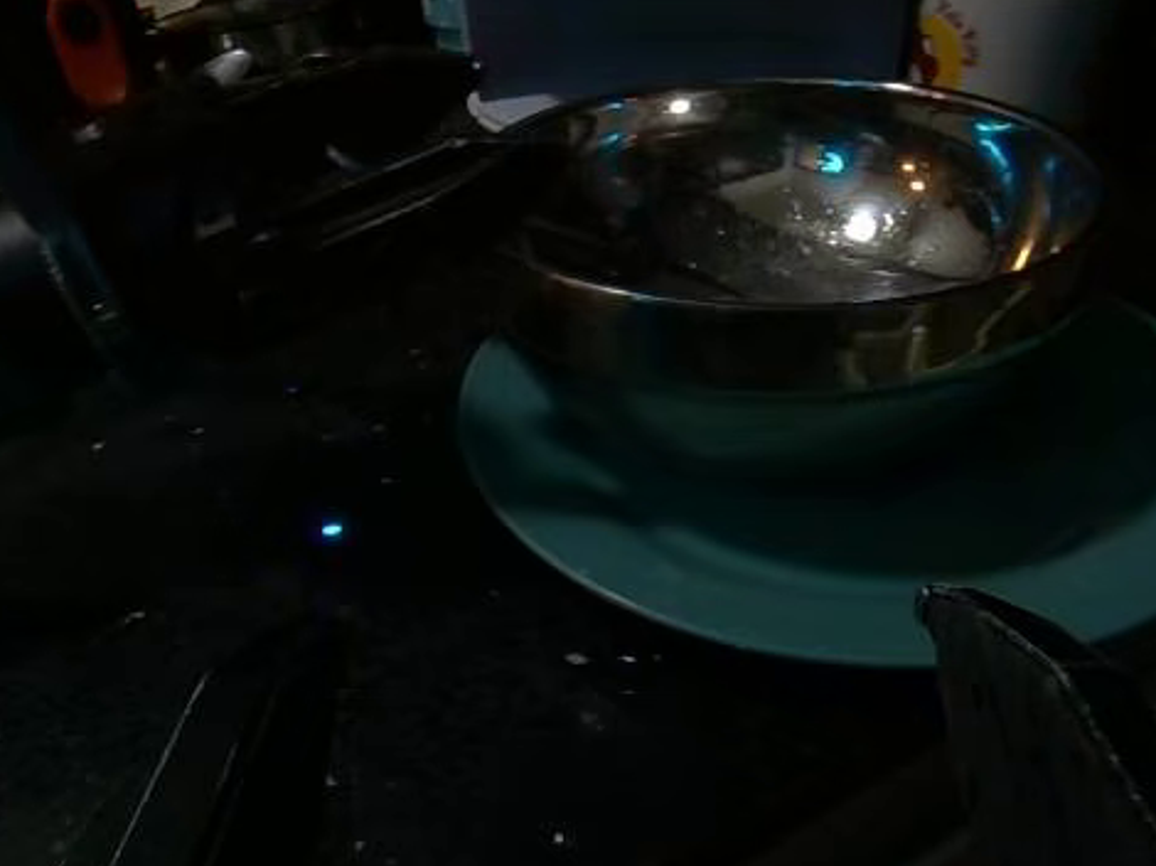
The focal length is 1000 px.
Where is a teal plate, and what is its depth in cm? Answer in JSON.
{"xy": [1108, 488], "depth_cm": 24.6}
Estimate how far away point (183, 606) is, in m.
0.27
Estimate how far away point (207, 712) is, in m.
0.08
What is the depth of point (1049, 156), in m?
0.26
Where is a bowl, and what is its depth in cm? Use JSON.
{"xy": [780, 271], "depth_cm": 29.3}
